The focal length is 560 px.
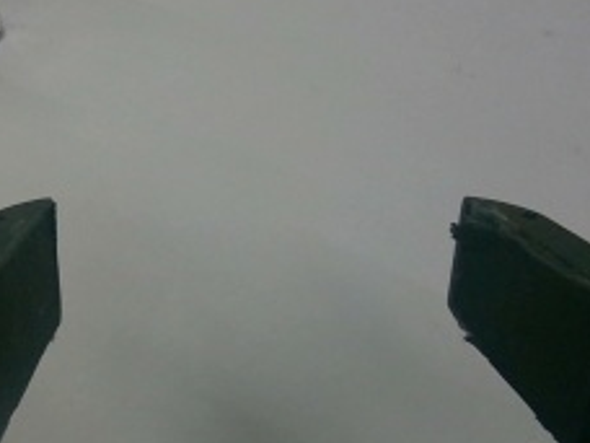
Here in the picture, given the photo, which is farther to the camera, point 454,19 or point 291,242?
point 454,19

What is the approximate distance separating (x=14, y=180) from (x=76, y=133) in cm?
2.8

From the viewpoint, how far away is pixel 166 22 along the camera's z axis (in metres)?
0.231

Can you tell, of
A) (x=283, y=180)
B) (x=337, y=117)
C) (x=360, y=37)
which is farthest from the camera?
(x=360, y=37)

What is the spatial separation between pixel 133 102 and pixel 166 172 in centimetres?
3.6

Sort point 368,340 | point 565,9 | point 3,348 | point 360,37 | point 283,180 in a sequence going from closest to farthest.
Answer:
point 3,348
point 368,340
point 283,180
point 360,37
point 565,9

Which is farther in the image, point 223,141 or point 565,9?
point 565,9

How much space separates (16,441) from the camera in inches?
5.12

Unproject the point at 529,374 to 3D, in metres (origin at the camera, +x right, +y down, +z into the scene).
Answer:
(0.033, 0.022, 0.087)

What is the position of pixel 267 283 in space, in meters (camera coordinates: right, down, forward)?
(-0.008, 0.018, 0.167)

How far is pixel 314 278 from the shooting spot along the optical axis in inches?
6.71

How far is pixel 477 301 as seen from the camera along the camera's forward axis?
9.8 cm

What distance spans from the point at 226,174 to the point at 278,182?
0.69 inches

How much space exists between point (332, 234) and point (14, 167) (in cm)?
10.7

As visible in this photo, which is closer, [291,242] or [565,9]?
[291,242]

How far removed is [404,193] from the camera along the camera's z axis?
0.640 feet

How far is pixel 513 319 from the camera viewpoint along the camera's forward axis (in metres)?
0.090

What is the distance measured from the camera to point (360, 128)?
210 millimetres

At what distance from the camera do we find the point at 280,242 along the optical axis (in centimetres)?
17.6

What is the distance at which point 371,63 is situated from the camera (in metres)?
0.232

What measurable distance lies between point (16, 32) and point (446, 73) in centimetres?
17.6

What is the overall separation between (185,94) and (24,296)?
0.142m

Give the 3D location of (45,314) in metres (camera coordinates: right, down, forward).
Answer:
(-0.040, 0.015, 0.086)
